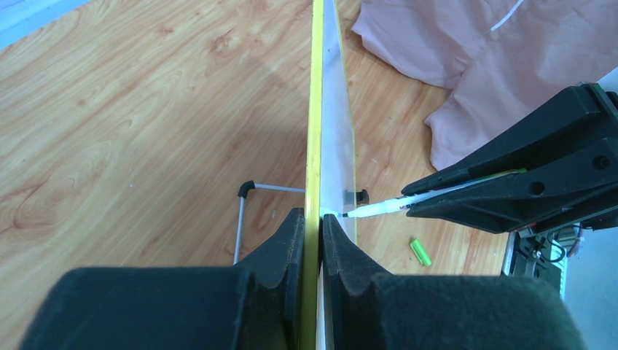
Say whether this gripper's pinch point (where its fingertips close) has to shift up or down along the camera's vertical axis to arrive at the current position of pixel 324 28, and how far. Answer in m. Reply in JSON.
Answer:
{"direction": "up", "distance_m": 0.099}

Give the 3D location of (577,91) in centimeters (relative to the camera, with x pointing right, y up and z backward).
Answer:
(15.1, 5.0, -17.9)

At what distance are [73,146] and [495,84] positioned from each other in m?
0.602

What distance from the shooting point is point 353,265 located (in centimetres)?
8.3

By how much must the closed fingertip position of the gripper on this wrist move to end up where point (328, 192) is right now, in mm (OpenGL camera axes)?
(8, 11, -10)

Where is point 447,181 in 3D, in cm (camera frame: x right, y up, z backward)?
(9.3, -0.2, -22.1)

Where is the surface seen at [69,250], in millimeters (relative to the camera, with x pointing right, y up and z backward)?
(-239, -71, -303)

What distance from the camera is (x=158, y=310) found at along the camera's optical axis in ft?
0.104

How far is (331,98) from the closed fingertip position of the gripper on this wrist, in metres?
0.076

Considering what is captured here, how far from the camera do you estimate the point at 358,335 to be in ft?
0.131

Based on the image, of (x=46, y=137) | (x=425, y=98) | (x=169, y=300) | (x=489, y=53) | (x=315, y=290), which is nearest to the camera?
(x=169, y=300)

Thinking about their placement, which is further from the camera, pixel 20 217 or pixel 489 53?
pixel 489 53

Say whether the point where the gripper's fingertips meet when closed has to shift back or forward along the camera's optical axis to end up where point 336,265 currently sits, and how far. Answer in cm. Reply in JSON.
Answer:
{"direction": "back", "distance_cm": 6.8}

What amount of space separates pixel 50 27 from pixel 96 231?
0.255 m

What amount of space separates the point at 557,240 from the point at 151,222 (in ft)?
2.159

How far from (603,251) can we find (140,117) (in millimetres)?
823

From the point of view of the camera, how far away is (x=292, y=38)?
0.503 meters

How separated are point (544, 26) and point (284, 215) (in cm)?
43.8

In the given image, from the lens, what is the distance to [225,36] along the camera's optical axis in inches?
18.00

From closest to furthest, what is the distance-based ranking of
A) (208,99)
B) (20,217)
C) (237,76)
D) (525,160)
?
(525,160) → (20,217) → (208,99) → (237,76)

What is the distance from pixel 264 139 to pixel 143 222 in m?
0.176

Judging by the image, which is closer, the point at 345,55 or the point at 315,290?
the point at 315,290

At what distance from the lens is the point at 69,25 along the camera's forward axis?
1.239 ft

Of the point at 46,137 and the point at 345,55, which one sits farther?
the point at 345,55

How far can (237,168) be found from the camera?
39.5 centimetres

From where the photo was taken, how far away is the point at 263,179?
403mm

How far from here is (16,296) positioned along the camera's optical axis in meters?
0.278
